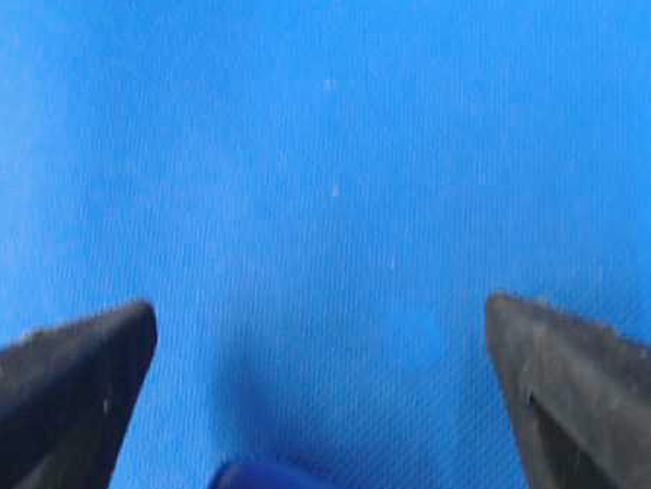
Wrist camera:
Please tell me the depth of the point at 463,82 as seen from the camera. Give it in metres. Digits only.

0.185

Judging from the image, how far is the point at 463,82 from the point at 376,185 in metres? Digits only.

0.027

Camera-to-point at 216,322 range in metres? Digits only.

0.176

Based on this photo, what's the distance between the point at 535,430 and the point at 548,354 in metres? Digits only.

0.015

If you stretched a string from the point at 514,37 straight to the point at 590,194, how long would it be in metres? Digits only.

0.035

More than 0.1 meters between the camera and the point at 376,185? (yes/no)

yes

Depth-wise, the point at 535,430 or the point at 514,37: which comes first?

point at 535,430

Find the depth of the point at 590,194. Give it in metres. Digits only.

0.177

